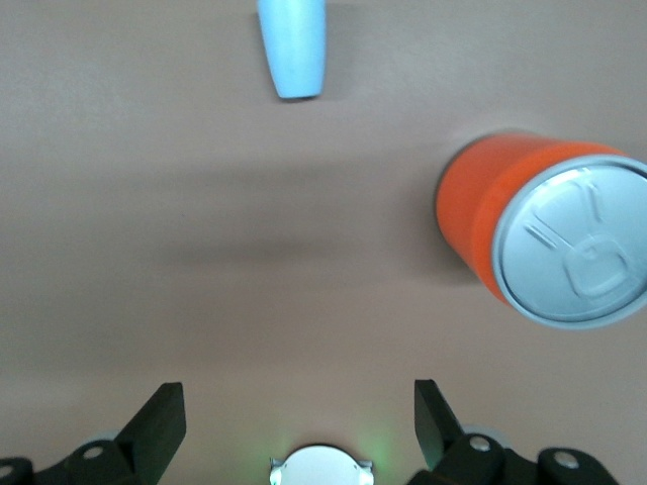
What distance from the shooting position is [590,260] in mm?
354

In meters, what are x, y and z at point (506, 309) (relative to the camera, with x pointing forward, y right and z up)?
(0.593, 0.275, -0.100)

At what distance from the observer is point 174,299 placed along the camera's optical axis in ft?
2.02

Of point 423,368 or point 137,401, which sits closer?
point 423,368

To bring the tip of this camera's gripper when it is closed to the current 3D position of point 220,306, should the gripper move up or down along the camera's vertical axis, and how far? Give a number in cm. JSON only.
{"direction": "down", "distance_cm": 3.9}

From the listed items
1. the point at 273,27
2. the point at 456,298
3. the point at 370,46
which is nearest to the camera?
the point at 273,27

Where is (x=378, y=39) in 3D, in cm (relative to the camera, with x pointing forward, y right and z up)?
(48.5, 6.6, 25.5)

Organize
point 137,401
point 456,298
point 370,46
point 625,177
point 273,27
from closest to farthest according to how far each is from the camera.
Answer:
point 625,177
point 273,27
point 370,46
point 456,298
point 137,401

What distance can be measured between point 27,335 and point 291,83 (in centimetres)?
60.9

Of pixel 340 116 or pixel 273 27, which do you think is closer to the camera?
pixel 273 27

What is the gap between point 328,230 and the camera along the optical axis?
56.8 cm

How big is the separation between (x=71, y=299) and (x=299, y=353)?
14.94 inches

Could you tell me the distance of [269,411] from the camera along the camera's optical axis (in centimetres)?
67.7

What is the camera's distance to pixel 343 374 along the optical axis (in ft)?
2.12

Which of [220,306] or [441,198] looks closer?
[441,198]

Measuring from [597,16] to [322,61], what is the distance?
0.33 meters

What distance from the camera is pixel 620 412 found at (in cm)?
63.9

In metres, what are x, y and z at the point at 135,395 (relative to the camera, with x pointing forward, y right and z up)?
(0.682, -0.334, -0.267)

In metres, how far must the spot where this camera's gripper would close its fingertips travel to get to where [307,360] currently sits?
0.49

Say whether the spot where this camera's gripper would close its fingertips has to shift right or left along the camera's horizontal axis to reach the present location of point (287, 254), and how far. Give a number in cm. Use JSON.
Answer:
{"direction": "left", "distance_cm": 4.6}

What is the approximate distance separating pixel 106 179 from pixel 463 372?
62.2cm

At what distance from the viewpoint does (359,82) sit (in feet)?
1.65

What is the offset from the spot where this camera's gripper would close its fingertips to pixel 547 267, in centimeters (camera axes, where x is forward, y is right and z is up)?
(19.5, 21.5, 3.8)

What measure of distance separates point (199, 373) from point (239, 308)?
14.7 cm

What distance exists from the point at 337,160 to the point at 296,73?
127 millimetres

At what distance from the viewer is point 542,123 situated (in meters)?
0.51

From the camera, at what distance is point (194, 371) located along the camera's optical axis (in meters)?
0.66
